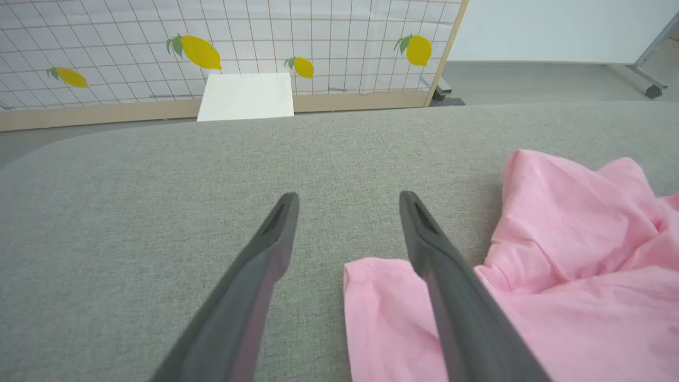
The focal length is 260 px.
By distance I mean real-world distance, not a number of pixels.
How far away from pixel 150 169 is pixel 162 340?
145mm

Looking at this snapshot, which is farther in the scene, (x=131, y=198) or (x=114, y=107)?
(x=114, y=107)

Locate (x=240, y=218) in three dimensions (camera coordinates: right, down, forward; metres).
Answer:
(-0.073, 0.028, 0.199)

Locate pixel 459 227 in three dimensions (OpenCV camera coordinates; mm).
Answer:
(96, 36, 202)

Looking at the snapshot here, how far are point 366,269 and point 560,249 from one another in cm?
12.2

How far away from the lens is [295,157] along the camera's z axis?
24.3 centimetres

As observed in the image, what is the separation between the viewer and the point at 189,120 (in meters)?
0.77

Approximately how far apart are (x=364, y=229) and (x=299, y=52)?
1.999ft

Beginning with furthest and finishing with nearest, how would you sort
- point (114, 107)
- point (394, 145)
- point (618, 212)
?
point (114, 107) → point (394, 145) → point (618, 212)

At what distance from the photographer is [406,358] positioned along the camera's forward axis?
0.14 m

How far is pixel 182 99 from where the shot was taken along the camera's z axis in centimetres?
72.0

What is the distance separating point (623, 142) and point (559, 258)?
0.883 ft

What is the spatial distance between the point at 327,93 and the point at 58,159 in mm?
635

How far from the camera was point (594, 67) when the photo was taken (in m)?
1.14

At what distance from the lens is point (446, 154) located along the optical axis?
256mm

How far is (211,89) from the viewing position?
2.134 feet

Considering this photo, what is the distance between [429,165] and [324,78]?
57.8 centimetres

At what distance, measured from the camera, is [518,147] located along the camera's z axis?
10.57 inches

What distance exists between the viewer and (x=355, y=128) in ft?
0.91

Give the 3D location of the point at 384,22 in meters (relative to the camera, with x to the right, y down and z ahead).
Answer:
(0.119, -0.394, 0.644)

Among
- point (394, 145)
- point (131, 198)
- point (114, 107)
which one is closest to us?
point (131, 198)

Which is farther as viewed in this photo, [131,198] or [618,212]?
[131,198]

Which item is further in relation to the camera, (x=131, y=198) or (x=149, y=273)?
(x=131, y=198)
